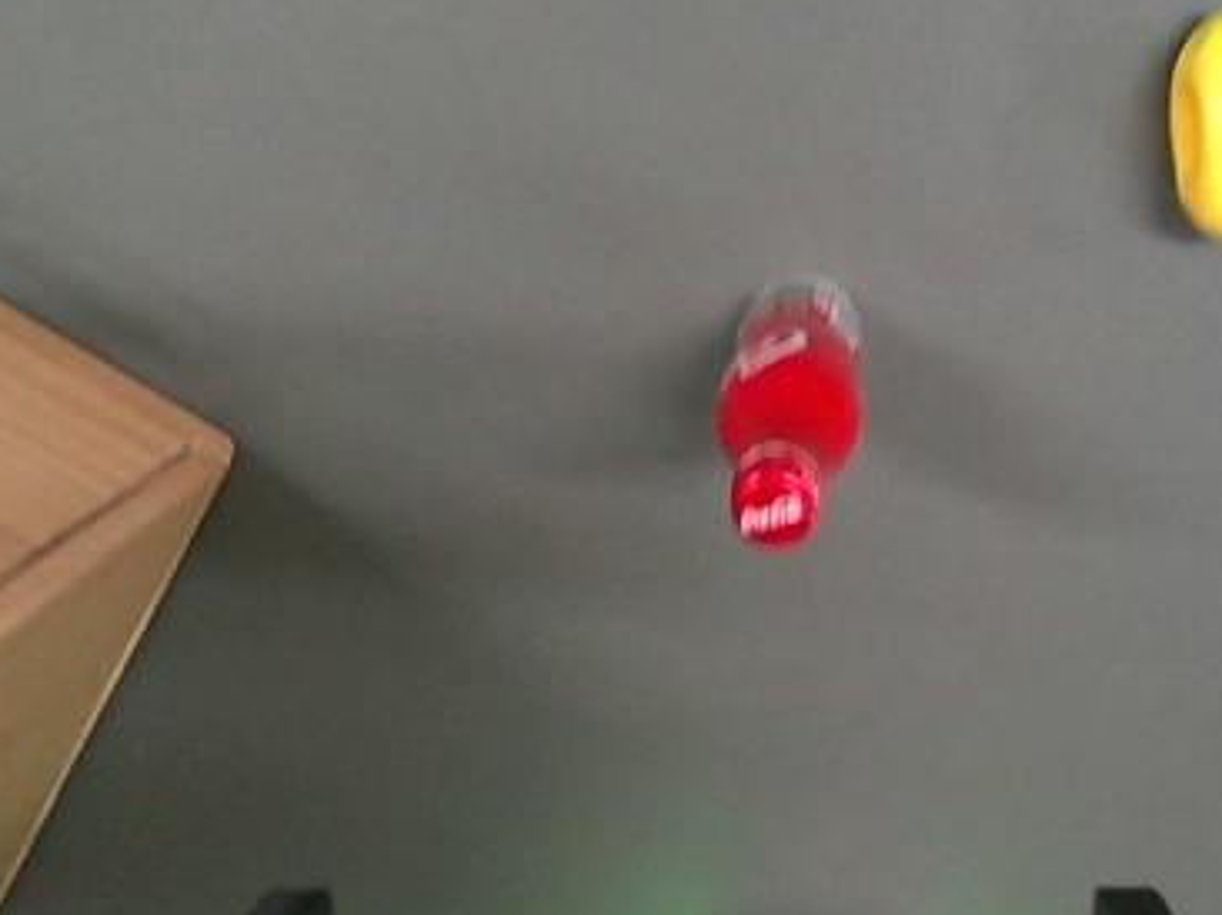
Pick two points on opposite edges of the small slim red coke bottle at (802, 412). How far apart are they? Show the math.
True span: about 5.0 cm
Edges: (719, 412), (859, 412)
Span in pixels = 859 - 719 = 140 px
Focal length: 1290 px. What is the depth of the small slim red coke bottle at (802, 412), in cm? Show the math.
Depth = focal length * true span / span in pixels = 1290 * 5.0 / 140 = 46.1 cm
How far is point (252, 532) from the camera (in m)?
0.61
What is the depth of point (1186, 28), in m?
0.51
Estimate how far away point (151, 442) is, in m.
0.55
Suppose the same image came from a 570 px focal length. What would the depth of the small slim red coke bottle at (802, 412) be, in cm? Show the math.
Depth = focal length * true span / span in pixels = 570 * 5.0 / 140 = 20.4 cm
